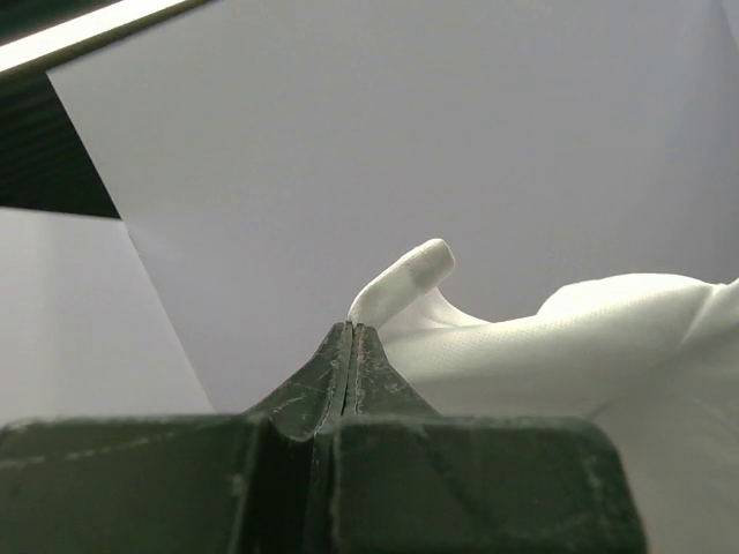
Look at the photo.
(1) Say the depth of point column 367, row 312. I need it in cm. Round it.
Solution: 15cm
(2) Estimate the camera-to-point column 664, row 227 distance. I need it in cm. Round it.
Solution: 88cm
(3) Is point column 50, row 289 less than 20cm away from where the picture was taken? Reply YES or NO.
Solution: NO
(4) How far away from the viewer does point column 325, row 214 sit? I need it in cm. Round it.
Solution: 78cm
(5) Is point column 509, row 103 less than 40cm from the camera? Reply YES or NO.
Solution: NO
